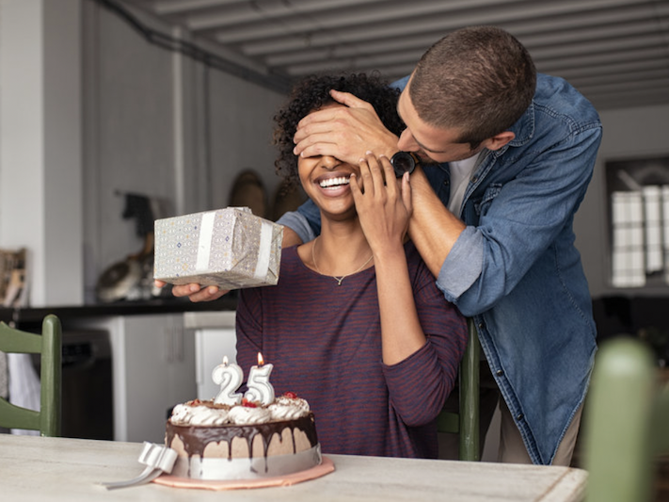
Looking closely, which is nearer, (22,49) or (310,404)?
(310,404)

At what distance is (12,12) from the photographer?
427 cm

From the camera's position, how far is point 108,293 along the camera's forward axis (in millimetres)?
4867

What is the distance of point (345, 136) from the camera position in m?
1.46

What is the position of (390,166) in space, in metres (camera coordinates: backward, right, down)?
(-1.40, 0.10, -0.16)

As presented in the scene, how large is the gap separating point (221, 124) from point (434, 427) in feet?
17.7

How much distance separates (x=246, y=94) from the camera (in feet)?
22.8

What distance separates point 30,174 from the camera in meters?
4.19

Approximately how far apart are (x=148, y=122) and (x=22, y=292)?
74.9 inches

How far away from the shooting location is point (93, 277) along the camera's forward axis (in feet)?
16.1

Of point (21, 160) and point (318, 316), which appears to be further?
point (21, 160)

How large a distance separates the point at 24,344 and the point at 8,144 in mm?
2991

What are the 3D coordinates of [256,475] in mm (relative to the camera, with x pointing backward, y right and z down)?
(-926, -95, 272)

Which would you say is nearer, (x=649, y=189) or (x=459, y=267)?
(x=459, y=267)

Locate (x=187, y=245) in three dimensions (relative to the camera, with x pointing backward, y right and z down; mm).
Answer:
(-1194, -230, -9)

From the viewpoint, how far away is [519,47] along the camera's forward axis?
1256 millimetres

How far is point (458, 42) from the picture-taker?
4.10ft

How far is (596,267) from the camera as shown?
29.2 feet

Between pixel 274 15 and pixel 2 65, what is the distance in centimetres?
209

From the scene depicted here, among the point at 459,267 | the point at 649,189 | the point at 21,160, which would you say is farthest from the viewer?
the point at 649,189

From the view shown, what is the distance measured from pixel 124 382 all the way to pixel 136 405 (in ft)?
0.64

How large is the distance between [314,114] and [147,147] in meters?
4.27

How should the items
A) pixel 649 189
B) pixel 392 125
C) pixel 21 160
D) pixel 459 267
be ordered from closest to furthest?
pixel 459 267
pixel 392 125
pixel 21 160
pixel 649 189
